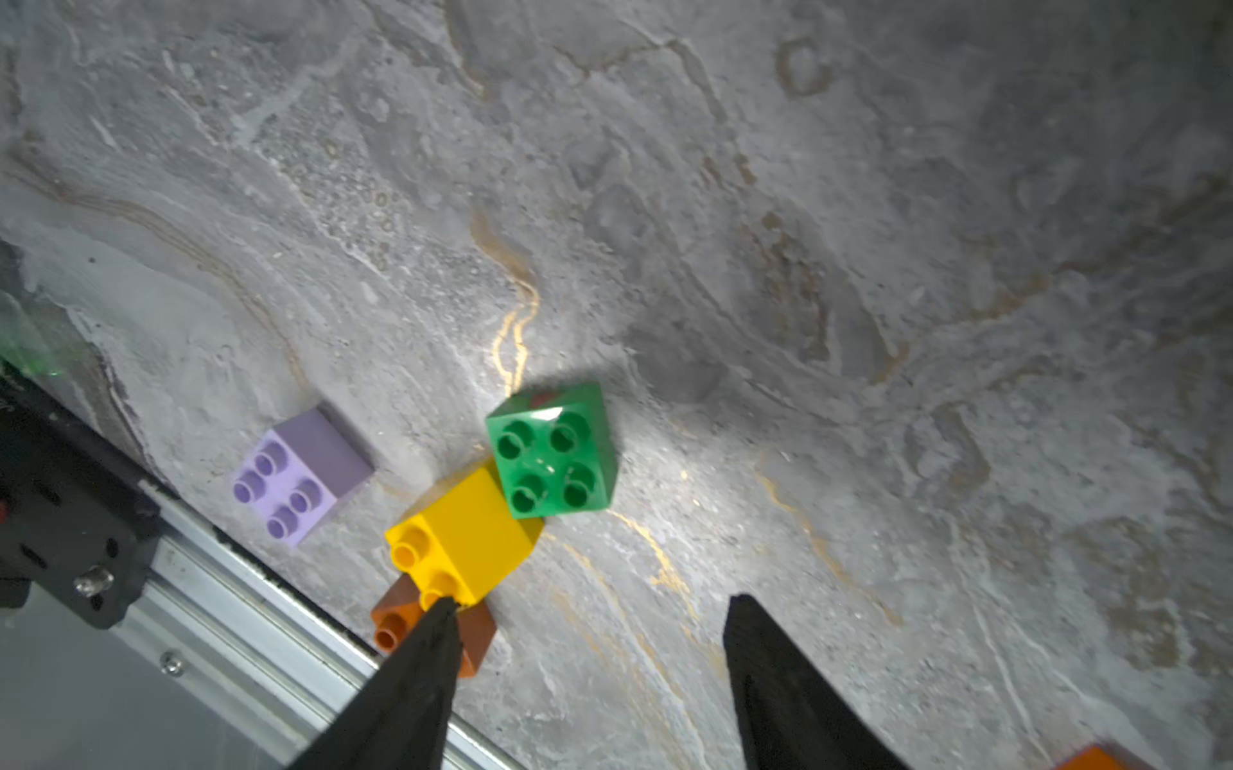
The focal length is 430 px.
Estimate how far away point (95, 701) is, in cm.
22.7
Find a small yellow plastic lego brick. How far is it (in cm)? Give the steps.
Position in the image: (460, 543)
Endpoints: (436, 499), (496, 584)
Apparent span = sqrt((496 - 436)^2 + (584 - 499)^2) = 104 px
Actual span ≈ 3.2 cm
Depth = focal length * actual span / apparent span = 430 * 3.2 / 104 = 13.2 cm
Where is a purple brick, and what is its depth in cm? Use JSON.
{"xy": [302, 471], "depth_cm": 14.4}
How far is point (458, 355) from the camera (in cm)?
14.3
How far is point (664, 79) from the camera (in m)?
0.112
